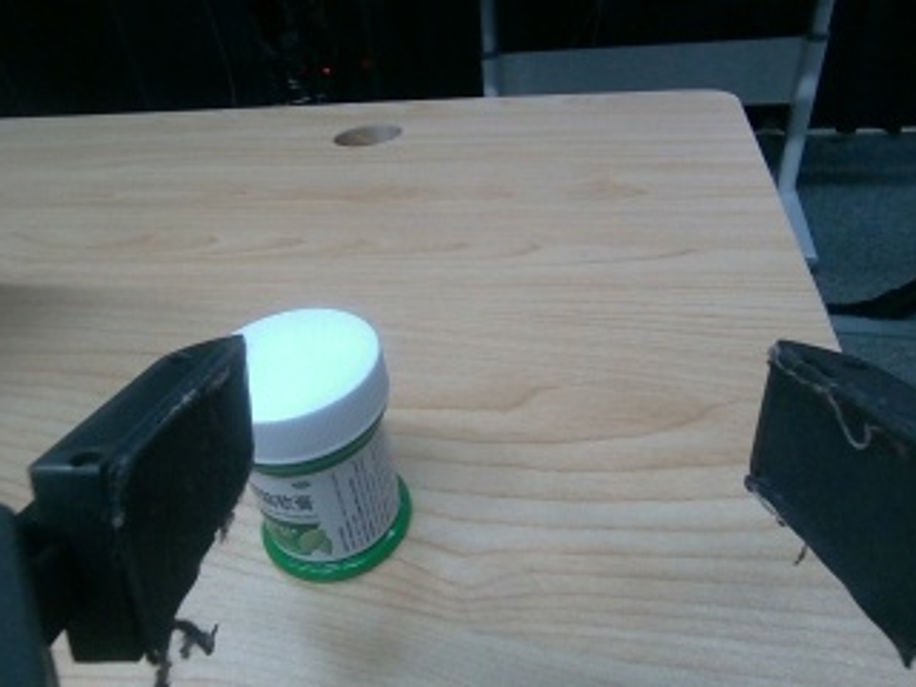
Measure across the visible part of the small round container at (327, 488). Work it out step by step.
True span ≈ 6.5 cm
Edge pixels: (297, 310), (345, 577)
Apparent span = √((345 − 297)² + (577 − 310)²) = 271 px
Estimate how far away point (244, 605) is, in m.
0.147
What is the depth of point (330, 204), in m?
0.345
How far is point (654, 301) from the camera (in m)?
0.233
